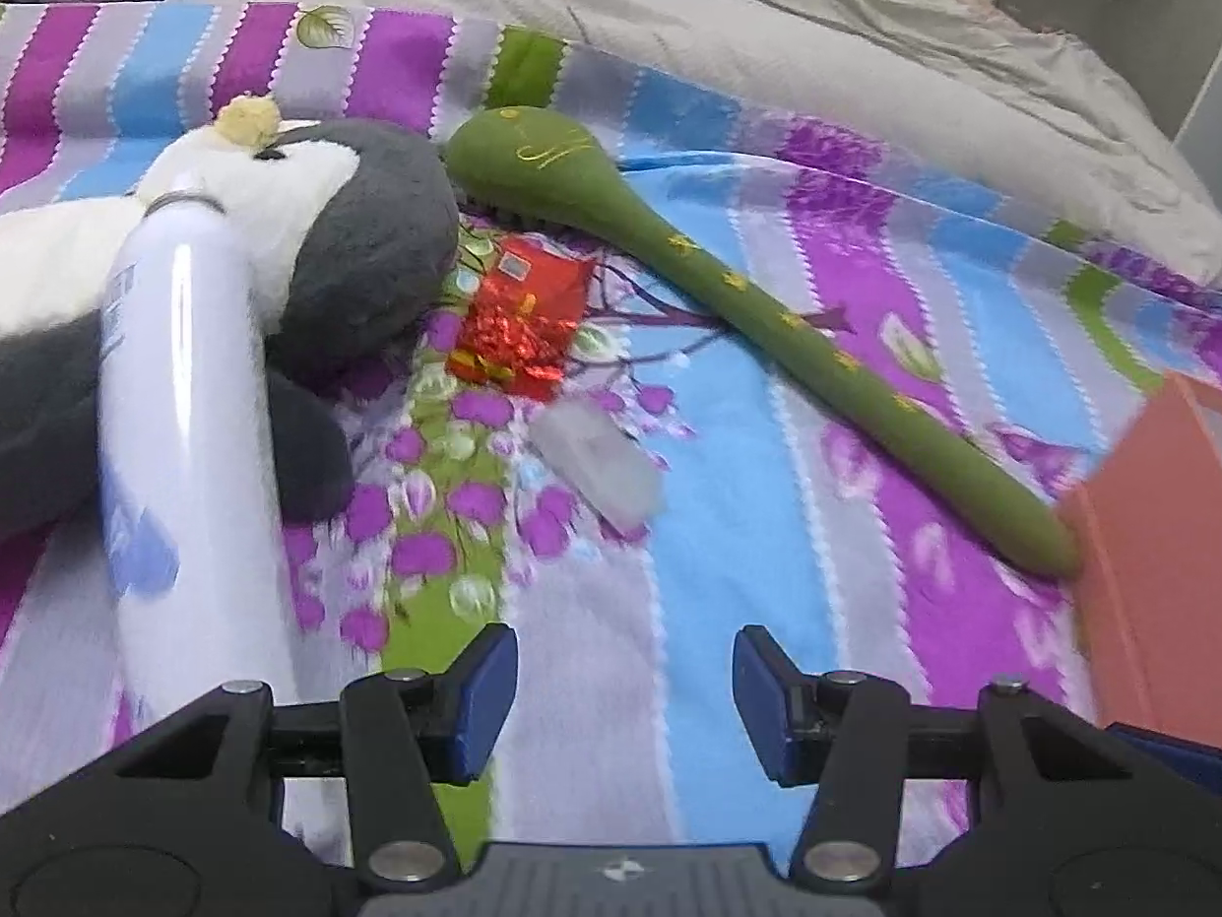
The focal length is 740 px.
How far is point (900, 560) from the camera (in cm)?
32.1
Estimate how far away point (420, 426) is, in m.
0.312
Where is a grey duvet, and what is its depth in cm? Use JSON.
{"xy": [727, 39], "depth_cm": 49.7}
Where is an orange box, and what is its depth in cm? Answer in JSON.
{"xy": [1180, 562], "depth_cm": 25.6}
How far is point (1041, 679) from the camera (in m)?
0.286
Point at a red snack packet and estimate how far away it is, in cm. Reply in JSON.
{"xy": [524, 314], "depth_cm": 35.7}
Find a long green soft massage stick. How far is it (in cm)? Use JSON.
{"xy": [777, 325], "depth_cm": 37.8}
